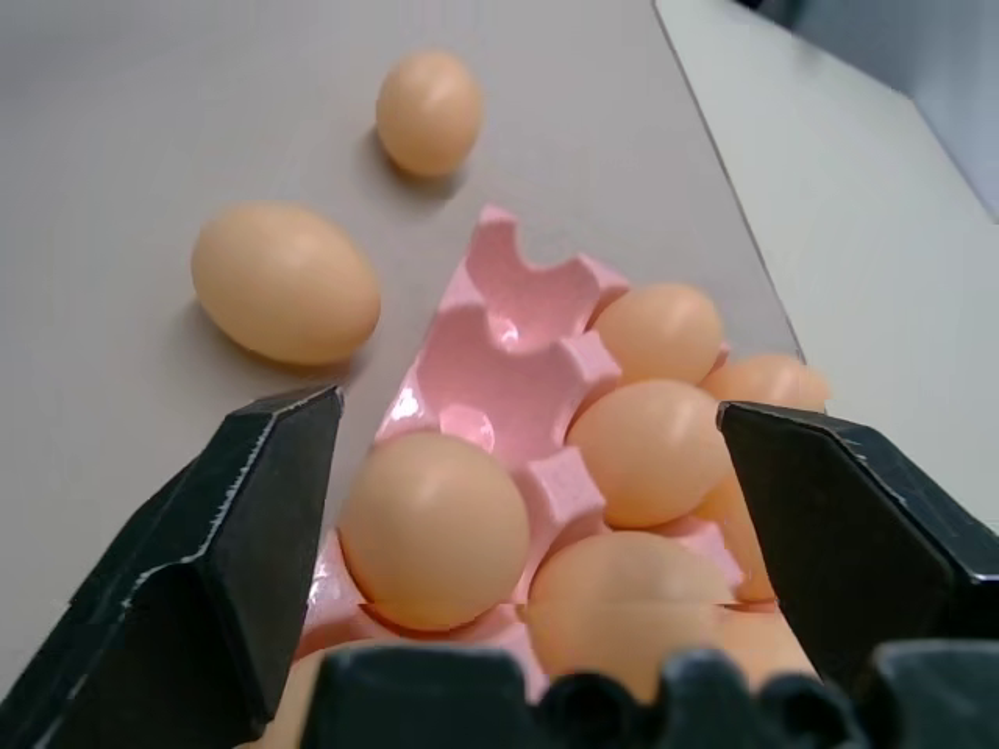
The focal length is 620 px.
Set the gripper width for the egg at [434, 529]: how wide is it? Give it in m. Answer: It's about 0.040m across.
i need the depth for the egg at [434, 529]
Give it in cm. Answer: 12.1cm, roughly.
